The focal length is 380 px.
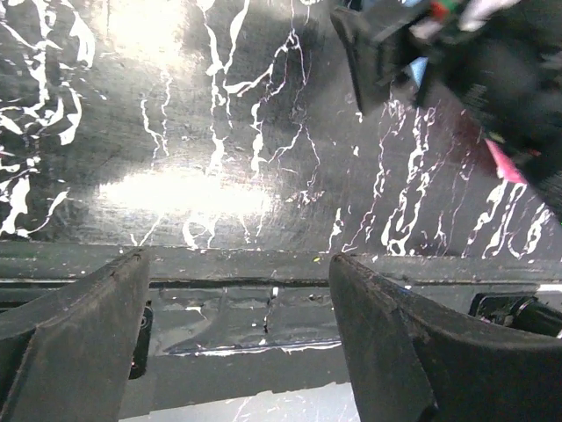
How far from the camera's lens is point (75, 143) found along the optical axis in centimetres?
24.1

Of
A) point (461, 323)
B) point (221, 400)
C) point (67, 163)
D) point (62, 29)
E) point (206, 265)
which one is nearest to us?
point (461, 323)

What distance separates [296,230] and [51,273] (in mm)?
204

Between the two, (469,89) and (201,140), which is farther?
(201,140)

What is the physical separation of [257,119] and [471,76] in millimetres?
152

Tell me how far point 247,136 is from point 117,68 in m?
0.105

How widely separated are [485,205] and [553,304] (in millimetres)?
259

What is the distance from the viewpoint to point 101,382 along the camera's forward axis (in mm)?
97

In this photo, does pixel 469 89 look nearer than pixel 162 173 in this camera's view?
Yes

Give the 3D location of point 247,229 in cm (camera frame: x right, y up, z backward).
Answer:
(-2.9, -1.5, -32.2)

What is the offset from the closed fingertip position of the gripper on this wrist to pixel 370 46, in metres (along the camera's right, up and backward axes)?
(0.058, 0.095, -0.031)

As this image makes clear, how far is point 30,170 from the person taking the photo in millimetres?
233

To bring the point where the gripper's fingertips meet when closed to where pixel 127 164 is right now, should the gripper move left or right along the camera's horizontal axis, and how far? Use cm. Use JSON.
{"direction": "left", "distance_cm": 9.2}

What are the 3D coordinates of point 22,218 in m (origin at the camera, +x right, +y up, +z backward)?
(-0.174, -0.005, -0.238)

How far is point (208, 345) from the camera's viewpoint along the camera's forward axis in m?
0.339

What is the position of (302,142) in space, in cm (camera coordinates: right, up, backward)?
(1.7, 5.7, -32.3)

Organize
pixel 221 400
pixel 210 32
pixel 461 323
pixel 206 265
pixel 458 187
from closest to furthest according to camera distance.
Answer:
pixel 461 323, pixel 210 32, pixel 206 265, pixel 221 400, pixel 458 187

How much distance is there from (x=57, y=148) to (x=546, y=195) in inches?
10.84

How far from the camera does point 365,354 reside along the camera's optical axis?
0.110 metres

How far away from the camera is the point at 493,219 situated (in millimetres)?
476

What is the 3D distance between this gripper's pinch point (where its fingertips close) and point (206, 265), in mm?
180

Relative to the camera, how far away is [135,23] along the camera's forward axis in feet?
0.784

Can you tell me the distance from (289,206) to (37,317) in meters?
0.266

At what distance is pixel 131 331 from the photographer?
0.123 metres

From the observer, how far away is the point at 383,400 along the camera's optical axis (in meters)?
0.097

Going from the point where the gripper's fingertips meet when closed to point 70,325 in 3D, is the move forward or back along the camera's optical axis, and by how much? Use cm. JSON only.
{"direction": "back", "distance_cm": 6.8}

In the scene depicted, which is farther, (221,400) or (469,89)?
(221,400)
